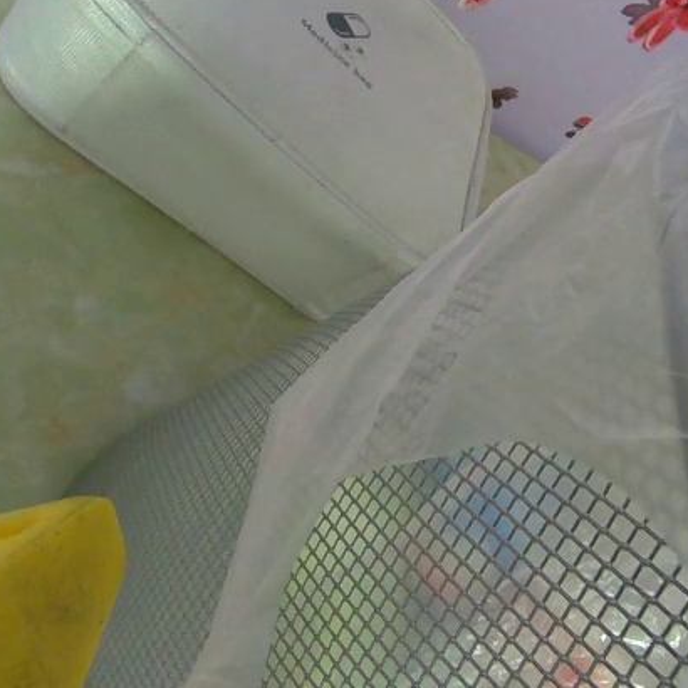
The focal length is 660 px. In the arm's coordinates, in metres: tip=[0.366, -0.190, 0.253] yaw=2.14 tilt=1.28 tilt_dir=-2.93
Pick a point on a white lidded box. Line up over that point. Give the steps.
White lidded box: pixel (239, 84)
Spot straight below the gripper: (445, 490)
Gap right in the picture ≈ 0.011 m, after correcting for the viewing angle (in raw pixels, the point is left of the landing spot)
Gap up in the picture ≈ 0.215 m
Picture right, in the arm's axes = (cos(yaw), sin(yaw)) = (cos(2.14), sin(2.14)) = (-0.539, 0.842)
Picture up, in the arm's axes = (-sin(yaw), cos(yaw)) = (-0.842, -0.539)
Move = gap right · picture right + gap up · picture up = 0.011 · (-0.539, 0.842) + 0.215 · (-0.842, -0.539) = (-0.187, -0.107) m
Goal = tip + move = (0.366, -0.190) + (-0.187, -0.107) = (0.179, -0.297) m
Distance to move = √((-0.187)² + (-0.107)²) = 0.215 m
Lined up already (within 0.02 m)? 0.215 ≥ 0.02, so no
